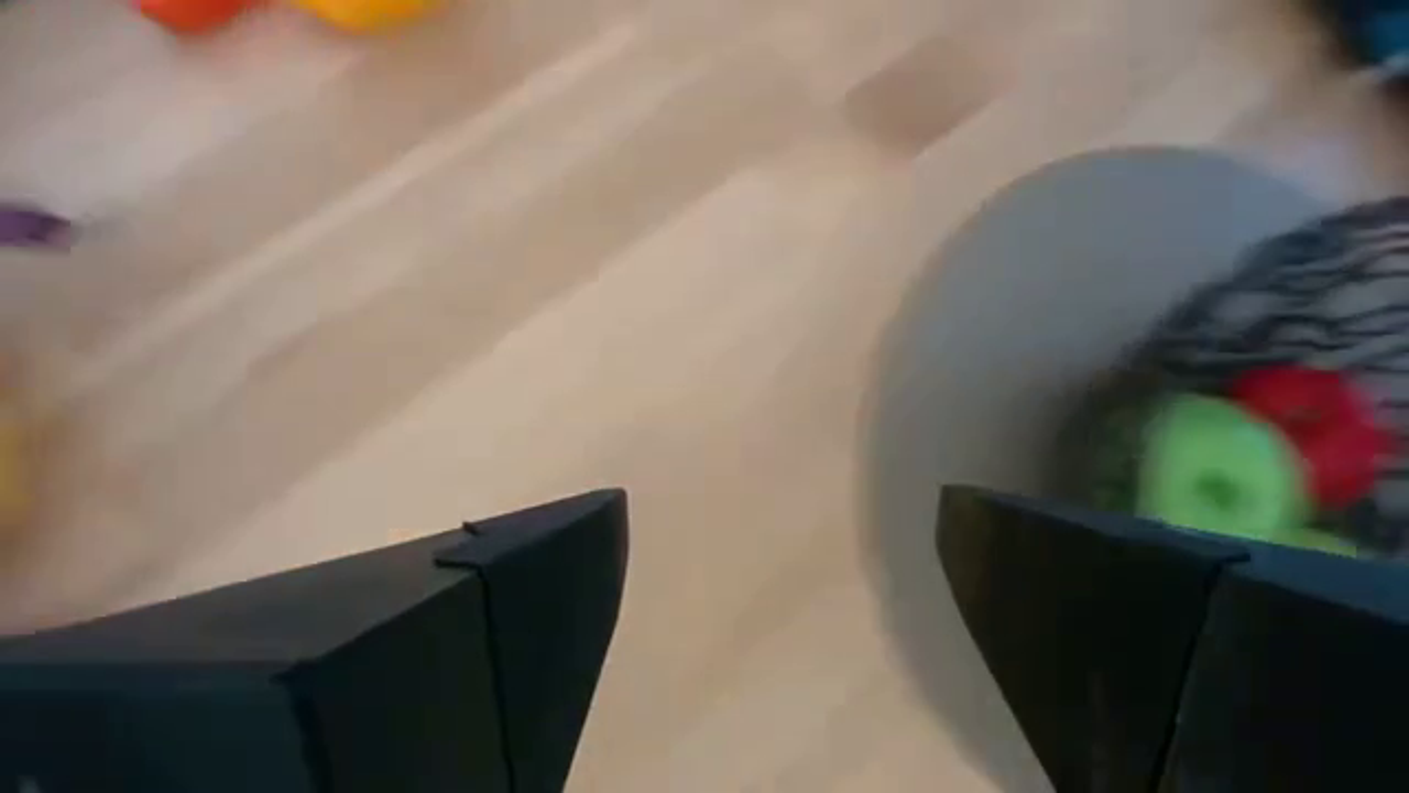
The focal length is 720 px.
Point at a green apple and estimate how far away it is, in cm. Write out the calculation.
Position in the image: (1220, 476)
Opposite edges: (1143, 451), (1301, 481)
Apparent size = √((1301 - 1143)² + (481 - 451)²) = 161 px
Actual size ≈ 6.4 cm
Distance from the camera = focal length × actual size / apparent size = 720 × 6.4 / 161 = 28.6 cm
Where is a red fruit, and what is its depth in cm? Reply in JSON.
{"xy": [1304, 397], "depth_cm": 32.0}
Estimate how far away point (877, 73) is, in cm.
36.9
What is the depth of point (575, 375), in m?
0.32
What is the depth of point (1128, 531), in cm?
7.1
